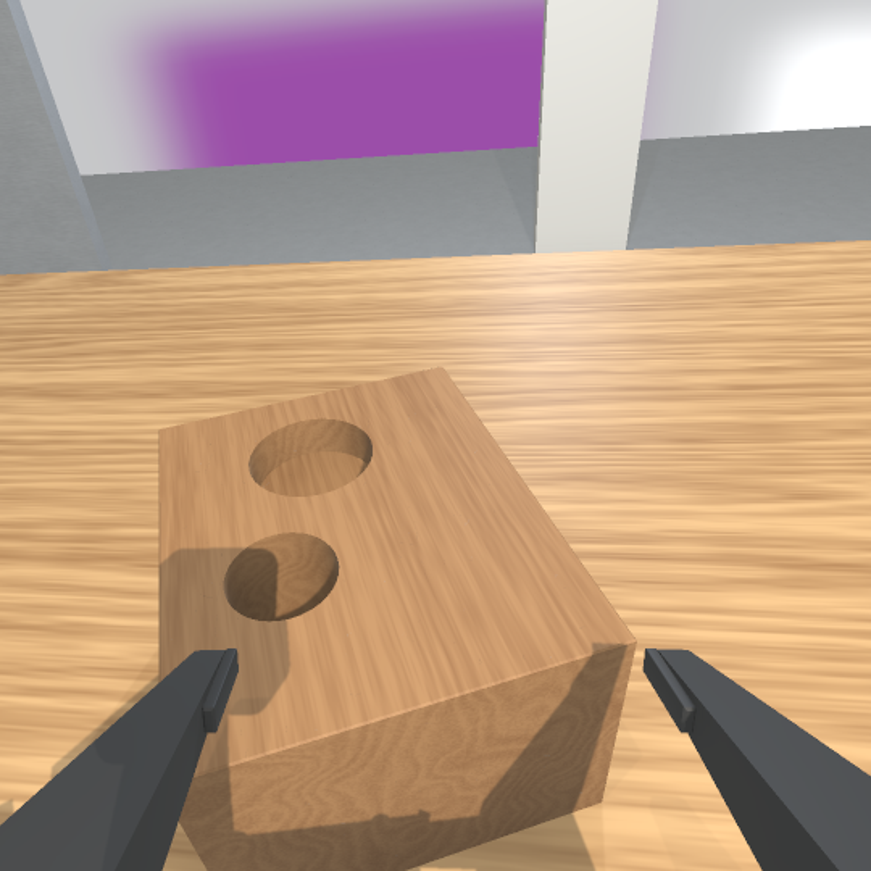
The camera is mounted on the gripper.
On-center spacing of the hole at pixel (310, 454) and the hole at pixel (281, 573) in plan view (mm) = 52
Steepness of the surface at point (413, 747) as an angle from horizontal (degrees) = 90
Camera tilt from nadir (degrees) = 53
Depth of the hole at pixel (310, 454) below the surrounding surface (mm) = 15
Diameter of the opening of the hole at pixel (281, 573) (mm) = 32
